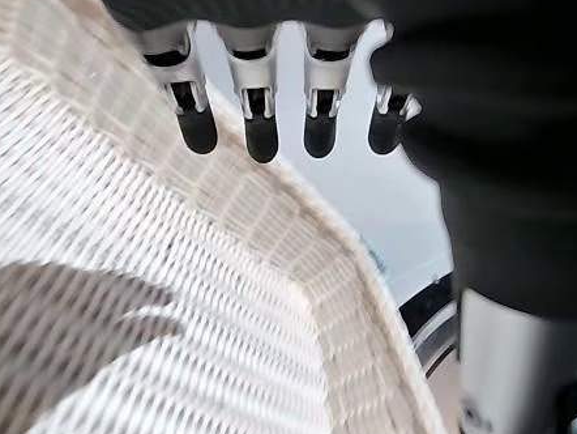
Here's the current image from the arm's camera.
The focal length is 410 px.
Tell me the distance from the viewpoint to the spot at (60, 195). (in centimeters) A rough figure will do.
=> 20 cm
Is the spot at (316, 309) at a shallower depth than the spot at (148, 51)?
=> Nope
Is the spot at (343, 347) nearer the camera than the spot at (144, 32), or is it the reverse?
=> The spot at (144, 32)
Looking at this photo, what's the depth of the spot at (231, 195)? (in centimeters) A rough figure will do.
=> 30 cm
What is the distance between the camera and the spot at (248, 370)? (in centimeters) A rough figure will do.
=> 23 cm
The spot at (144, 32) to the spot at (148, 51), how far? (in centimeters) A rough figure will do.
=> 2 cm
